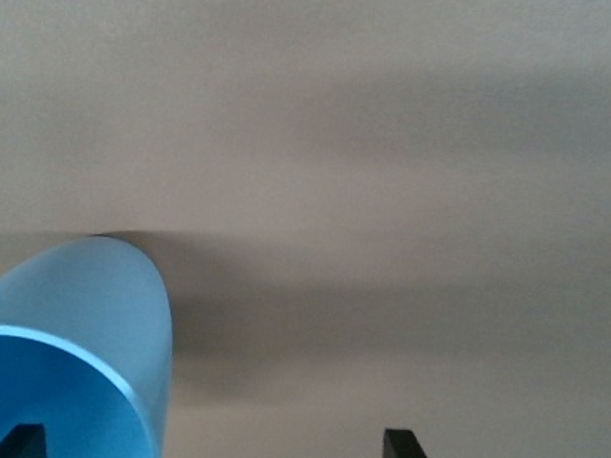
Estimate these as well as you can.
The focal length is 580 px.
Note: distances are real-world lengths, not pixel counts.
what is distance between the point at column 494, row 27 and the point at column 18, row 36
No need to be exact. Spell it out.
eighteen centimetres
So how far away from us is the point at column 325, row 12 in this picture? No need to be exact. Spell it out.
twenty-one centimetres
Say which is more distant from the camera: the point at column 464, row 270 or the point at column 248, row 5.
the point at column 464, row 270
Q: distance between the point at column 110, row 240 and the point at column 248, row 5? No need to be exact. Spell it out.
eleven centimetres
